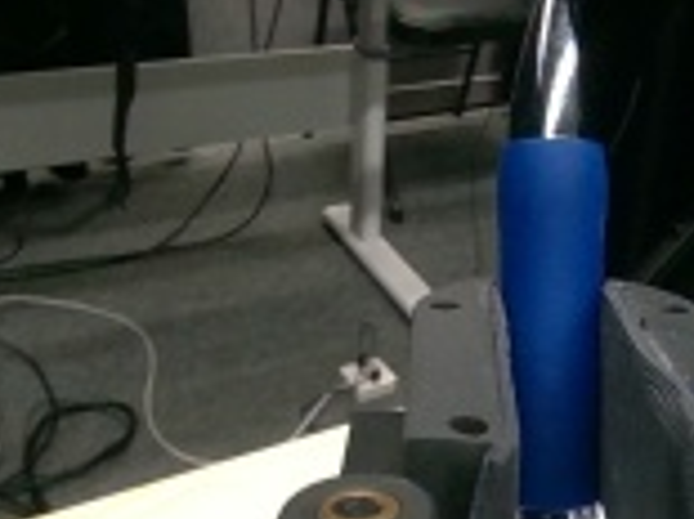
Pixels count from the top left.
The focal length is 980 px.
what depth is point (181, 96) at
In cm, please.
161.9 centimetres.
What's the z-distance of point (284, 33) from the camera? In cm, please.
209.3 centimetres.
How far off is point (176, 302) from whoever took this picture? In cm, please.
170.3 centimetres.
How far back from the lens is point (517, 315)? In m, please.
0.108 metres.
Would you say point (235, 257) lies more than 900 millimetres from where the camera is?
Yes.
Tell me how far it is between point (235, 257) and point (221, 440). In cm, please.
51.1 centimetres.
